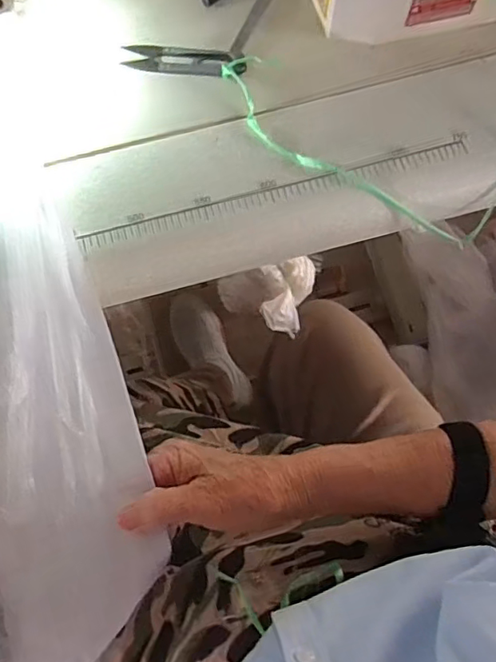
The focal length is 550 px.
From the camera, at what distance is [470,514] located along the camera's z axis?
348 mm

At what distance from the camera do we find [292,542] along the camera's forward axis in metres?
0.402

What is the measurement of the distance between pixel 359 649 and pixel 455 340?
749mm

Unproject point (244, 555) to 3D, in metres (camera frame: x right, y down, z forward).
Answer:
(-0.003, 0.167, 0.396)

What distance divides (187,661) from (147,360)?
676 millimetres

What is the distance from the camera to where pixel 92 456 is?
32.3 centimetres

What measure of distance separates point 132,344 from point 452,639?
847 mm

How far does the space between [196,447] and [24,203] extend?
0.713ft

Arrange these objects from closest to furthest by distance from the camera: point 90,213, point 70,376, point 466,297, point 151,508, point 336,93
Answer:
point 151,508 → point 70,376 → point 90,213 → point 336,93 → point 466,297

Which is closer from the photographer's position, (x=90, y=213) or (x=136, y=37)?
(x=90, y=213)

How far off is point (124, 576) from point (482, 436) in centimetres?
24.2

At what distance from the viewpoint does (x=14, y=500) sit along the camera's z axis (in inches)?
12.14

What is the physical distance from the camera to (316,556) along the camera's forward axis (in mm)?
371

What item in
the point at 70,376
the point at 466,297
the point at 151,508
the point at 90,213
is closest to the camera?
the point at 151,508

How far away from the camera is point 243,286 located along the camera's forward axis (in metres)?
0.600

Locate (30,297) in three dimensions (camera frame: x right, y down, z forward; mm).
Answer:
(-143, -22, 356)

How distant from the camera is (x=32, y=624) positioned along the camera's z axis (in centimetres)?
31.0

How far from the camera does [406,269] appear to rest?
3.319ft

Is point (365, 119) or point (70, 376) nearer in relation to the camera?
point (70, 376)

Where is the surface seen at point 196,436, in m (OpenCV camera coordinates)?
(-0.052, 0.106, 0.544)

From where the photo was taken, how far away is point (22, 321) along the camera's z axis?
34.8 cm

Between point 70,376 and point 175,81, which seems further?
point 175,81

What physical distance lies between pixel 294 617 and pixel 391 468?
0.108 meters
